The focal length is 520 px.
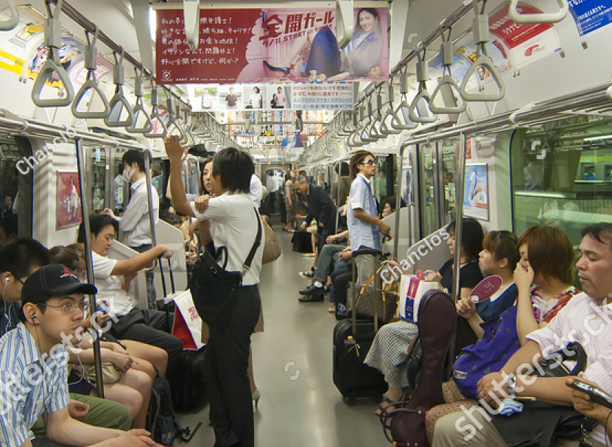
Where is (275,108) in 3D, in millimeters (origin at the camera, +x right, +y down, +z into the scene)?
(-561, -2070, 9213)

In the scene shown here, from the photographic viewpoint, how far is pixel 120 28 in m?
5.51

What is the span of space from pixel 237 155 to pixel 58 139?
1.15 meters

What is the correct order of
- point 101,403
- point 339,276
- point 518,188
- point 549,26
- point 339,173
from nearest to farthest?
point 101,403 < point 549,26 < point 518,188 < point 339,276 < point 339,173

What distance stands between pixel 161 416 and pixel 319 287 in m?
4.69

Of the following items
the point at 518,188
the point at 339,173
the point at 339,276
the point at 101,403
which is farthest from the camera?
the point at 339,173

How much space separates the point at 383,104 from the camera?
20.1 ft

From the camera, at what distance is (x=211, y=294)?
334cm

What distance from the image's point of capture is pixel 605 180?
12.4 ft

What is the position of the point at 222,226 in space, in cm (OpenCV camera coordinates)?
(-54, 1, 334)

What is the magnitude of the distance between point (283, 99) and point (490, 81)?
428 centimetres

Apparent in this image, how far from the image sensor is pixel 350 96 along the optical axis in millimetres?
8762

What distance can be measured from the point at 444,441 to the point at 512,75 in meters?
3.64

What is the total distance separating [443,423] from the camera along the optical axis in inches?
106

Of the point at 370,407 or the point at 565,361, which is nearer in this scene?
the point at 565,361

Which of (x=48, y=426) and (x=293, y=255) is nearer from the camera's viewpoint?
(x=48, y=426)

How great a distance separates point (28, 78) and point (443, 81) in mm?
3893

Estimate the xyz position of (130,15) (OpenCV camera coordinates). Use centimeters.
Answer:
(-193, -230, 554)

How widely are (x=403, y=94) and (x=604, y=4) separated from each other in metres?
1.83

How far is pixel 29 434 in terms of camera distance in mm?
2195

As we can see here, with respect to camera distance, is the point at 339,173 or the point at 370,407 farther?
the point at 339,173

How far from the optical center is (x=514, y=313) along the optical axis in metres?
2.88

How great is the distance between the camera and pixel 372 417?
169 inches
